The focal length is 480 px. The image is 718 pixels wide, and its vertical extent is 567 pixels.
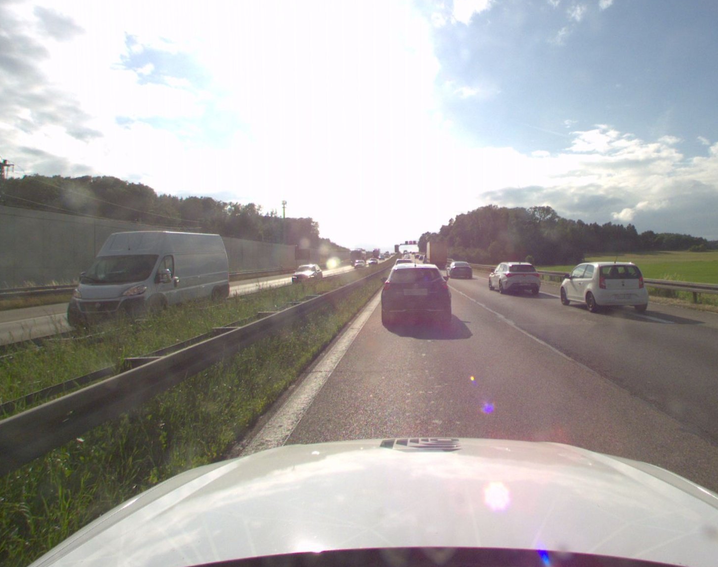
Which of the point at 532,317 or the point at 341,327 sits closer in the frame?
the point at 341,327

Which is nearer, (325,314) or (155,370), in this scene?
(155,370)

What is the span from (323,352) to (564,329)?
5.18 metres

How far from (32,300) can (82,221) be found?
15.6 m

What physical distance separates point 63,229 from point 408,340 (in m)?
36.3

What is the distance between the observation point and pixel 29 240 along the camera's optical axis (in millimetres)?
34539

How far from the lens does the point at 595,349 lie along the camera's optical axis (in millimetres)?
7672

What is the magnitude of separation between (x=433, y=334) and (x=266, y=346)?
12.3 feet

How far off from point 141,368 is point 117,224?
43.8 meters

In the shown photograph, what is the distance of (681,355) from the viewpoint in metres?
7.08

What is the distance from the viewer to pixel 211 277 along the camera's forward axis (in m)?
17.1

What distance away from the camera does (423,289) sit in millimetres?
11405

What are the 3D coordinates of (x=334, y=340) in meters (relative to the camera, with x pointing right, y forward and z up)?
(-0.39, 9.67, -1.09)

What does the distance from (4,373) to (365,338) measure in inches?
228

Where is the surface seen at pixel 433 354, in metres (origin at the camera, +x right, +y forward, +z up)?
(1.26, 7.86, -1.13)

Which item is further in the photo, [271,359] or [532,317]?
[532,317]

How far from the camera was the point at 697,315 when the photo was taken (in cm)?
1202

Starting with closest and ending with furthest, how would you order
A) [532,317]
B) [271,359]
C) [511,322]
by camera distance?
[271,359]
[511,322]
[532,317]

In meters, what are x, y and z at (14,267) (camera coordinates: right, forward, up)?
(-21.49, 33.32, 1.13)

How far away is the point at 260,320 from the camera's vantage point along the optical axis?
839 centimetres

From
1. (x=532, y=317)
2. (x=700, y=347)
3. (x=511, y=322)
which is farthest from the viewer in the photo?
(x=532, y=317)

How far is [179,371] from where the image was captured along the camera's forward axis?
15.5 ft

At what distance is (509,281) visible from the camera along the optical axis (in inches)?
808
